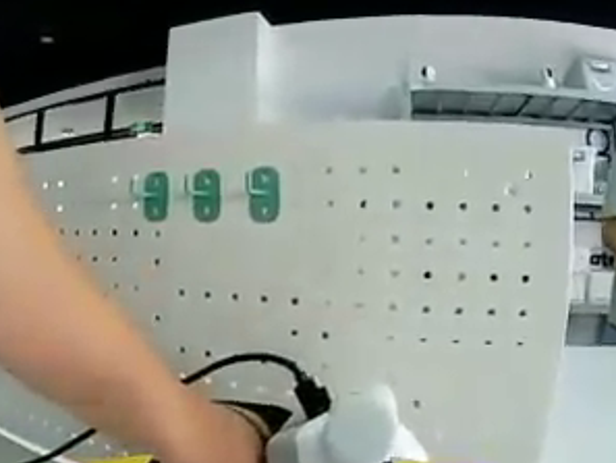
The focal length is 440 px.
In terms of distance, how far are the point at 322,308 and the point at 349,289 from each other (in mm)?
26

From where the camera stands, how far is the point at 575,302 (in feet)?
7.367

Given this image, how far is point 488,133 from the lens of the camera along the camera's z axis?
0.311 m

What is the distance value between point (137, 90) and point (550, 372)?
13.711 ft

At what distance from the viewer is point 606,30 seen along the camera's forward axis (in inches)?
93.95

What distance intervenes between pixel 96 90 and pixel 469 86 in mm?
3467

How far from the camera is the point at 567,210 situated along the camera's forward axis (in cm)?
29.6

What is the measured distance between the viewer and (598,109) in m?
2.156

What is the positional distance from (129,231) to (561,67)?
119.59 inches

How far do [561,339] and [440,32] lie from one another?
2.889 m

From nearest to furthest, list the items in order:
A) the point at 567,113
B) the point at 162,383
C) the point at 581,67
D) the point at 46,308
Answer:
the point at 46,308 → the point at 162,383 → the point at 581,67 → the point at 567,113

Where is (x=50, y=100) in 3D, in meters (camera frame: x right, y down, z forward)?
(-2.739, -1.472, 4.029)

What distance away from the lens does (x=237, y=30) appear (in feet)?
9.270

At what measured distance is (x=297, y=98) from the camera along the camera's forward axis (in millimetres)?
2945

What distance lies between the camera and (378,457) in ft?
0.584

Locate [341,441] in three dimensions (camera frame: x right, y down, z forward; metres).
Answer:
(0.017, 0.096, 0.186)

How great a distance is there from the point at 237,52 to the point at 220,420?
2960 mm

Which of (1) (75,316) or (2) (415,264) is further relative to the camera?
(2) (415,264)

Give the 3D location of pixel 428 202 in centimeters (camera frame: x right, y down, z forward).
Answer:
(9.1, -2.2, 32.3)

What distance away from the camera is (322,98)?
2901 millimetres

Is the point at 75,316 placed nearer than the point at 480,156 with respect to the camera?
Yes

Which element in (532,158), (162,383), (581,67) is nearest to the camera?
(162,383)

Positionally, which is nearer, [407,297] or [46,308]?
[46,308]
